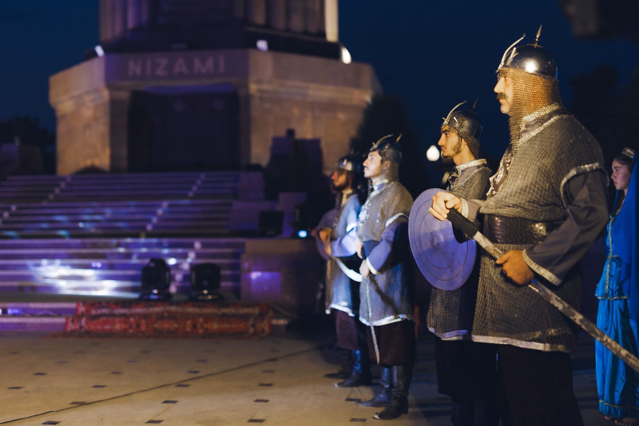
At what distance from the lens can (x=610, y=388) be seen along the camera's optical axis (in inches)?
208

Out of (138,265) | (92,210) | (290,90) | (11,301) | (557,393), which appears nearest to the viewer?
(557,393)

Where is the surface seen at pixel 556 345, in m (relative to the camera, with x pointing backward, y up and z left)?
(-3.20, -0.56, -1.00)

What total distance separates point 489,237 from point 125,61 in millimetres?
23920

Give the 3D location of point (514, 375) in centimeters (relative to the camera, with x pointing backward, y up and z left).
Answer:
(-327, -70, -84)

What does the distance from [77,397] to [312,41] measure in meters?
22.9

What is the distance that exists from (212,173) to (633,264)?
692 inches

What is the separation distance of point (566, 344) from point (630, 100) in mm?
12780

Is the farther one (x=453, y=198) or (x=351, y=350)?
(x=351, y=350)

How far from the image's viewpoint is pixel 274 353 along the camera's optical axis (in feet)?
29.9

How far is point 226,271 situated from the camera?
14352 millimetres

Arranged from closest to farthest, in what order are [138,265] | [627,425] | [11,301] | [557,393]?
1. [557,393]
2. [627,425]
3. [11,301]
4. [138,265]

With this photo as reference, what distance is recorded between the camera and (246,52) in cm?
2508

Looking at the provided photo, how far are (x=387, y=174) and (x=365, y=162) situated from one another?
0.21 meters

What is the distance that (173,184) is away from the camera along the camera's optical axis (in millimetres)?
21234

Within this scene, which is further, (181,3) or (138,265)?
(181,3)

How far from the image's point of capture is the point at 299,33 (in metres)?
28.1

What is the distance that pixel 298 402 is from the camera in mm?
6309

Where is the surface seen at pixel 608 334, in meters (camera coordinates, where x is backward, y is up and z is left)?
(-5.47, -0.88, -2.09)

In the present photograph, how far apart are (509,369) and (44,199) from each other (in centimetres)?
1915

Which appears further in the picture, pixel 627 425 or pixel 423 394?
pixel 423 394

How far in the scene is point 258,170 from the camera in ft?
67.2

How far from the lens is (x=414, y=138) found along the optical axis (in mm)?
20672
